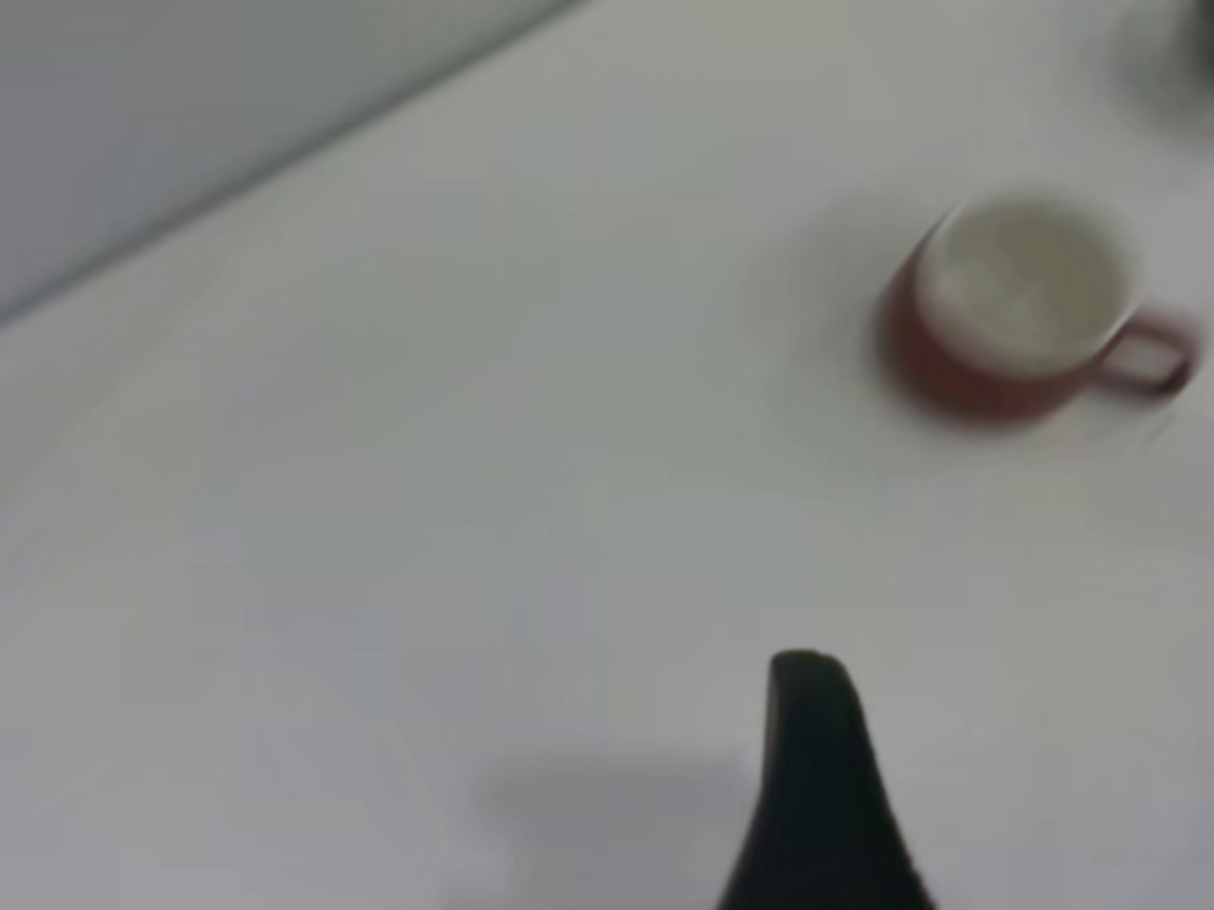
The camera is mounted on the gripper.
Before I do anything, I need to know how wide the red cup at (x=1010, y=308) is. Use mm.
104 mm
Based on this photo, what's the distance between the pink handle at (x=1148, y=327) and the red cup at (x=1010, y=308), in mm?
74 mm
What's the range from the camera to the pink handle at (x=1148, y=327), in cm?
52 cm
